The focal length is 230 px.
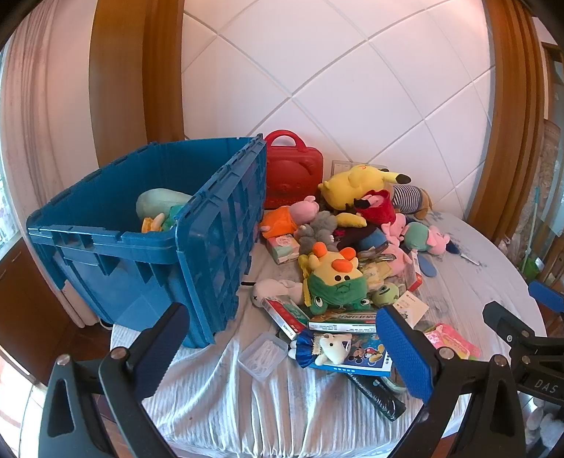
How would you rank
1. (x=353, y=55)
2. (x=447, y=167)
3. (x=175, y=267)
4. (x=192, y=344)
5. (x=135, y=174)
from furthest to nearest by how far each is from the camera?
(x=447, y=167) > (x=353, y=55) > (x=135, y=174) > (x=192, y=344) > (x=175, y=267)

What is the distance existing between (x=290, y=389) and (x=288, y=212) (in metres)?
0.473

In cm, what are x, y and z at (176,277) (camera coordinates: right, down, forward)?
(-12.5, 5.6, 24.3)

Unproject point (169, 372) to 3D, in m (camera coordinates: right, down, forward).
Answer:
(-0.214, 0.270, 0.328)

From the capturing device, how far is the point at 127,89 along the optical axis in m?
0.580

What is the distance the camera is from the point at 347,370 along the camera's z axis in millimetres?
314

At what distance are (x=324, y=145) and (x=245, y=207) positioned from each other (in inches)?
23.78

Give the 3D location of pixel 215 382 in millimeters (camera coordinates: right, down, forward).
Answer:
(-117, 268, 319)

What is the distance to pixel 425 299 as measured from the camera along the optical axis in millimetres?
497

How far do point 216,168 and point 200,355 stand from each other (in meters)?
0.581

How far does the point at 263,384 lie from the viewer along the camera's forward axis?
1.065 feet

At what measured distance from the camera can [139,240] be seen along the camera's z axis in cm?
20.0

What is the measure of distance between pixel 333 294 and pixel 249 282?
193 mm

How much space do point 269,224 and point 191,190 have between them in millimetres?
337

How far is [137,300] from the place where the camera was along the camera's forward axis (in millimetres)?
293

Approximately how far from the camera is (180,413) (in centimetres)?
25.9

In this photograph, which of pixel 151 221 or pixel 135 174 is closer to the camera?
pixel 151 221

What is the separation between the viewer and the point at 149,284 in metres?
0.258

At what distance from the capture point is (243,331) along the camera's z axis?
0.417 metres

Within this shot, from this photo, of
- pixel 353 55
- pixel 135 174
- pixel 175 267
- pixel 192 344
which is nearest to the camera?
pixel 175 267

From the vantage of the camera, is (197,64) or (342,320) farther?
(197,64)

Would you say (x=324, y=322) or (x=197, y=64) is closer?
(x=324, y=322)

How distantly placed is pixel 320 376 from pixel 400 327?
33.9cm
